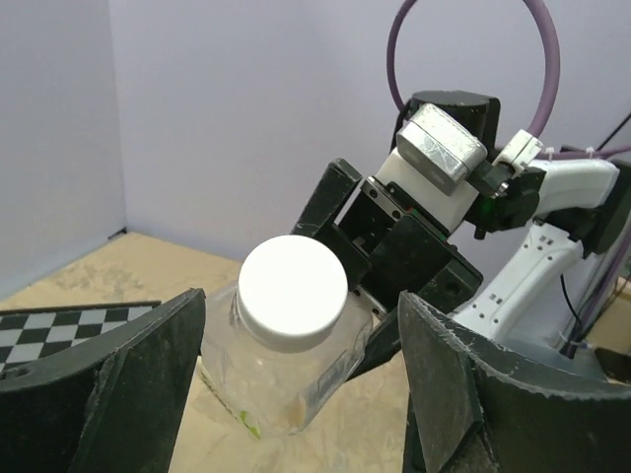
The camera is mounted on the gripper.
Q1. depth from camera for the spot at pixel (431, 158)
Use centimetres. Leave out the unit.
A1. 19.7

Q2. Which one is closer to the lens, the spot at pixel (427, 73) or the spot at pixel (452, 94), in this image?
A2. spot at pixel (452, 94)

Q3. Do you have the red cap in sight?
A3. no

